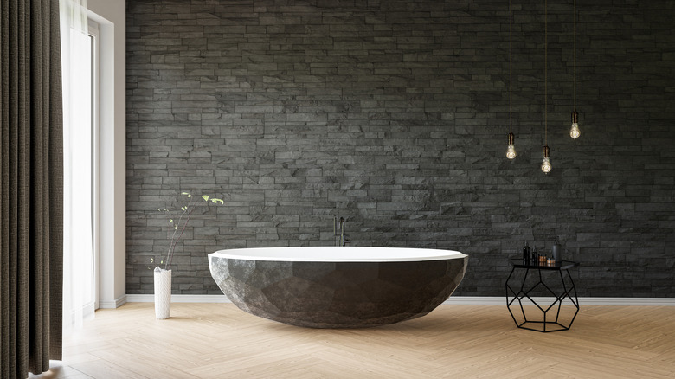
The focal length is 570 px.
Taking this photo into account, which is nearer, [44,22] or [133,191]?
[44,22]

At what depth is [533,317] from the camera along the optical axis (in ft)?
15.7

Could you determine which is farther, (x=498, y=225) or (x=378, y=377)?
(x=498, y=225)

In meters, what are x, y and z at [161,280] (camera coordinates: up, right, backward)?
(-0.78, -1.50, -4.82)

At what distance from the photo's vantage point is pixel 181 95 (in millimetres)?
5543

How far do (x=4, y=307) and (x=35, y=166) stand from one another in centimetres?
78

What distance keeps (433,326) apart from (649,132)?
2.89 m

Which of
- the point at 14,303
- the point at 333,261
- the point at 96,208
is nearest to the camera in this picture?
the point at 14,303

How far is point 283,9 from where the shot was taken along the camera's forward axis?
5535 millimetres

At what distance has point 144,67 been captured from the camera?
18.2ft

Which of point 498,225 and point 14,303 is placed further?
point 498,225

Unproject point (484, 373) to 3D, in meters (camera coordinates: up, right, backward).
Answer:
(-1.07, 0.85, -3.29)

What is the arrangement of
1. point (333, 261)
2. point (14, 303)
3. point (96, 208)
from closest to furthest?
point (14, 303) < point (333, 261) < point (96, 208)

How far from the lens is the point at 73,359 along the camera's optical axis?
11.8 ft

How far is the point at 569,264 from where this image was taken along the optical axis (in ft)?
14.5

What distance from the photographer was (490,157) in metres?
5.46

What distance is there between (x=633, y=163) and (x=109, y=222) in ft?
16.3

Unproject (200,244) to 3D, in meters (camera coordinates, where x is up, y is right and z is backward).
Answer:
(-0.53, -1.33, -5.51)

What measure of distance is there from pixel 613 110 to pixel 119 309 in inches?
196

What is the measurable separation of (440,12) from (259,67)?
6.05 feet

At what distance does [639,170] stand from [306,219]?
321 cm

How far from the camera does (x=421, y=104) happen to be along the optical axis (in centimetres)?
549

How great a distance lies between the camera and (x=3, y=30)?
2.96 m
